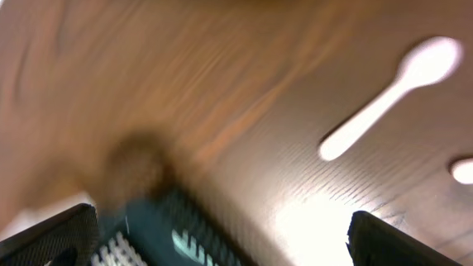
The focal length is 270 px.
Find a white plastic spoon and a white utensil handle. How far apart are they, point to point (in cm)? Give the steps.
White plastic spoon: at (468, 168), depth ≈ 26.2 cm
White utensil handle: at (352, 129), depth ≈ 28.2 cm
Gap in the image plane ≈ 11.3 cm
Depth gap = 28.2 - 26.2 = 2.0 cm
Straight-line distance = √(gap in the image plane² + depth gap²) = √(11.3² + 2.0²) = 11.5 cm
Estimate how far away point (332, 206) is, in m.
0.299
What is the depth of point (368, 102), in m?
0.275
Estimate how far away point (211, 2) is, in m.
0.296
